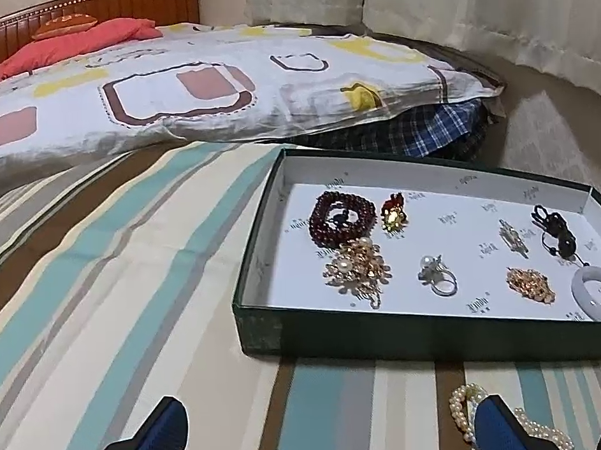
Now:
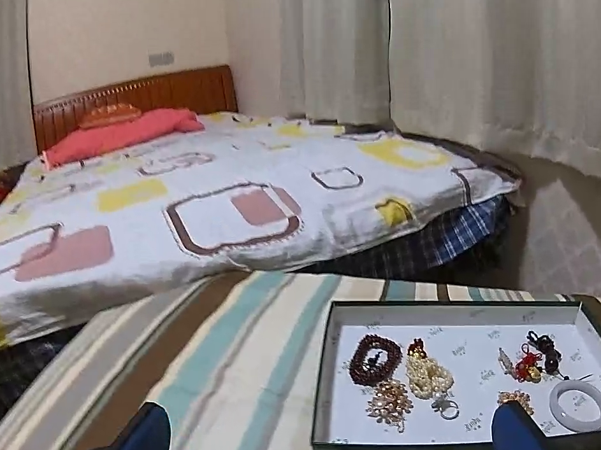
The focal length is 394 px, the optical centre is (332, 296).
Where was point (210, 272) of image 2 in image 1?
[142, 143]
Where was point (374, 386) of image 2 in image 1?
[336, 248]
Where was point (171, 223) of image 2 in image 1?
[106, 98]
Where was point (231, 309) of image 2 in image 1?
[156, 171]
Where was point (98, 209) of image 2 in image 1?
[32, 95]
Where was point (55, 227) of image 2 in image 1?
out of view
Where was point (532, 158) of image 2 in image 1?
[517, 65]
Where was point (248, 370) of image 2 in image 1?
[164, 230]
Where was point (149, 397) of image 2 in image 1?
[35, 269]
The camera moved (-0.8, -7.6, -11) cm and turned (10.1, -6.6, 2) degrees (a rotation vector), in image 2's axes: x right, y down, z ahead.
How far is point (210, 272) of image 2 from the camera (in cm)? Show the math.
Same point in image 1: (142, 143)
Lens distortion: too large to triangulate
Estimated depth ~ 63.2 cm
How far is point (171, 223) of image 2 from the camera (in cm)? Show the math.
Same point in image 1: (106, 98)
Lens distortion: too large to triangulate
Estimated depth ~ 70.0 cm
